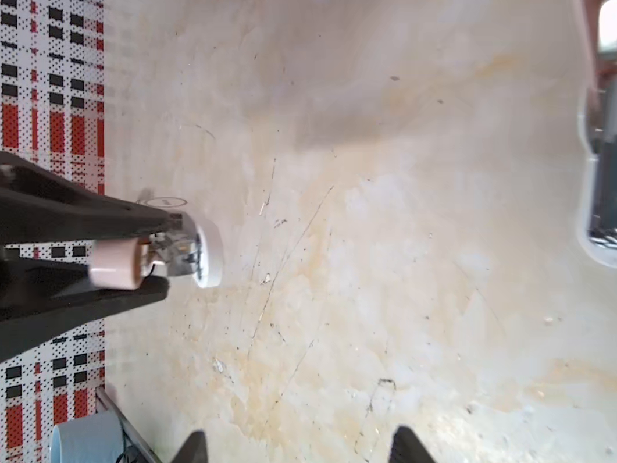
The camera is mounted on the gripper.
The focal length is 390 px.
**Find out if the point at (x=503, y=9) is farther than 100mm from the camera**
Yes

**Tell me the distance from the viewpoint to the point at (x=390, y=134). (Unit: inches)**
8.9in

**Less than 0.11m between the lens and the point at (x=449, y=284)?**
No

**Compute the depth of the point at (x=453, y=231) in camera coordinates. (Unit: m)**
0.199m

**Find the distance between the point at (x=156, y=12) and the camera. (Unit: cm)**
49.2cm

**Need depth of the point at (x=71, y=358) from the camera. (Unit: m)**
0.710m

